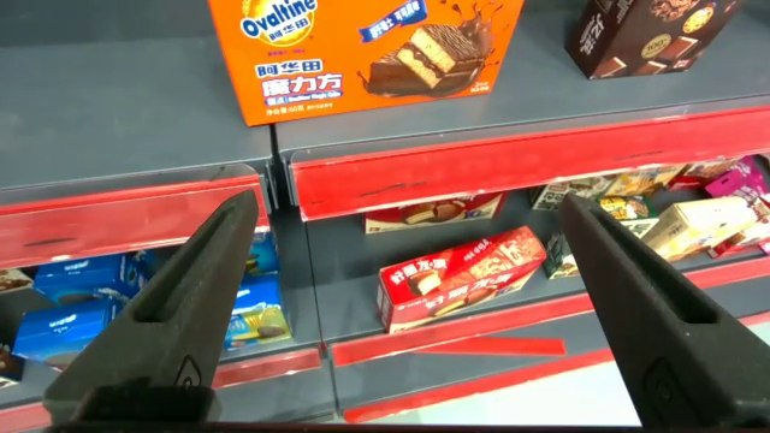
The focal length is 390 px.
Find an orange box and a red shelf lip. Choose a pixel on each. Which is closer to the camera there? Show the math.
Orange box: pixel (327, 55), depth ≈ 22.9 cm
Red shelf lip: pixel (351, 184), depth ≈ 25.9 cm
Compare the depths: 22.9 < 25.9
Answer: orange box
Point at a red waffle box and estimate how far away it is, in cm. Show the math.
Pixel: (448, 280)
Edge pixels: (378, 304), (544, 252)
Span in pixels = √((544 - 378)² + (304 - 252)²) = 174 px
Physical span ≈ 25.5 cm
Distance = focal length × physical span / span in pixels = 390 × 25.5 / 174 = 57.2 cm
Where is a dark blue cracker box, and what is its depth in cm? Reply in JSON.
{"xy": [73, 282], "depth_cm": 47.3}
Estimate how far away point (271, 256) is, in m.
0.58
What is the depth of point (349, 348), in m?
0.59
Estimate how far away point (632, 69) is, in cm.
29.8
